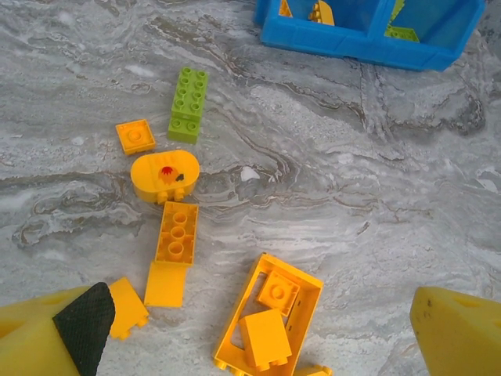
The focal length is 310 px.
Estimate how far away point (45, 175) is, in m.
0.288
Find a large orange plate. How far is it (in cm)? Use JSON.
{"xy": [301, 287], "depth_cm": 30.0}
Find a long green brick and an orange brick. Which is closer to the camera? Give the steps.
Long green brick: pixel (188, 102), depth ≈ 32.7 cm
Orange brick: pixel (177, 233), depth ≈ 28.3 cm
Comparison: 28.3 < 32.7
Closer to the camera: orange brick
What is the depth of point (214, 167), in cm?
33.9
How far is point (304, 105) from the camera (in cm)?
41.2
